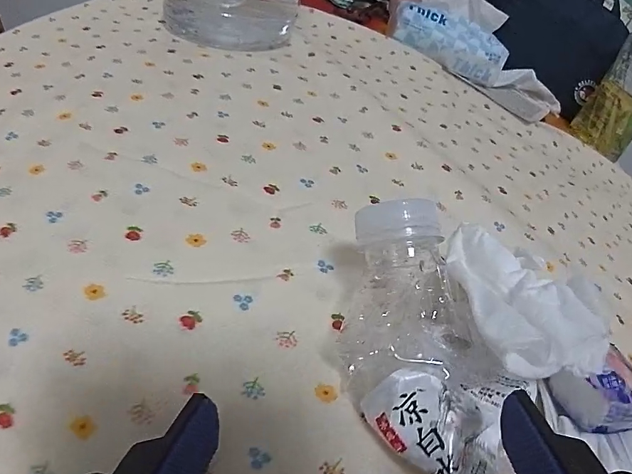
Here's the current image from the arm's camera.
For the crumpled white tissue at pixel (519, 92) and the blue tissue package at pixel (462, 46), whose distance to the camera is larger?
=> The crumpled white tissue.
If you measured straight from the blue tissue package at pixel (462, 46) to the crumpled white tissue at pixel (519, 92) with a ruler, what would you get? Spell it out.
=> Fourteen centimetres.
